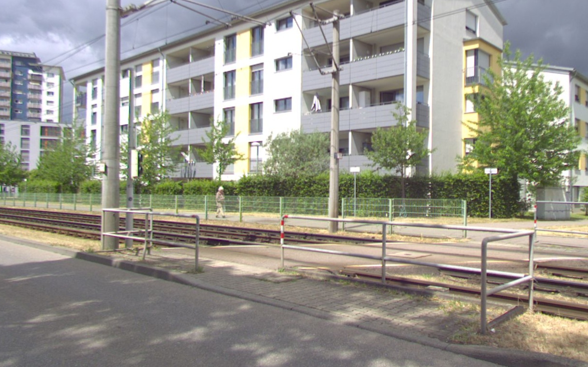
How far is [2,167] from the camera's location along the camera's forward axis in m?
58.7

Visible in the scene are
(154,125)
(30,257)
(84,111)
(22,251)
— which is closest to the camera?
(30,257)

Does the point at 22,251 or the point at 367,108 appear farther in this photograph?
the point at 367,108

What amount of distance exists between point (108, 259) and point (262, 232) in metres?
7.24

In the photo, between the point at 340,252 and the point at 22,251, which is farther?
the point at 22,251

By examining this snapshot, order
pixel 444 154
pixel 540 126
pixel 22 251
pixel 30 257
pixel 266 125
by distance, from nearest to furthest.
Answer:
pixel 30 257 < pixel 22 251 < pixel 540 126 < pixel 444 154 < pixel 266 125

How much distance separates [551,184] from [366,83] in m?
11.4

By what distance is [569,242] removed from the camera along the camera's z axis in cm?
1200

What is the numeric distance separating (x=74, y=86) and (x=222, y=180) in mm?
31660

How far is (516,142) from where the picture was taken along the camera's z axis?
72.2 ft

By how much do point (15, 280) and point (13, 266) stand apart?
153 centimetres

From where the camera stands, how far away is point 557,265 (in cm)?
863

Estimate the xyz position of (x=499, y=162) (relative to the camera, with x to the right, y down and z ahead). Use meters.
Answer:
(9.78, -0.98, 21.97)

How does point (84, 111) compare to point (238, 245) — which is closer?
point (238, 245)

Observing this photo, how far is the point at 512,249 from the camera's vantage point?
36.1ft

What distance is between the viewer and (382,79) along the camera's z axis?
26.7 m

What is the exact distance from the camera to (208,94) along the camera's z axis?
39.2 m

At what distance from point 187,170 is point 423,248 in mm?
32328

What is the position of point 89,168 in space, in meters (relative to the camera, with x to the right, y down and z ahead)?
(-19.37, -1.37, 48.09)

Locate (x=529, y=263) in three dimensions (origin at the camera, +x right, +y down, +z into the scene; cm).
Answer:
(448, 148, 879)

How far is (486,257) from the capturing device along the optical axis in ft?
31.6

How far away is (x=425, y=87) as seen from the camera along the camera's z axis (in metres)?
26.9

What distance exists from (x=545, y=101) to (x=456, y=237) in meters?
11.0
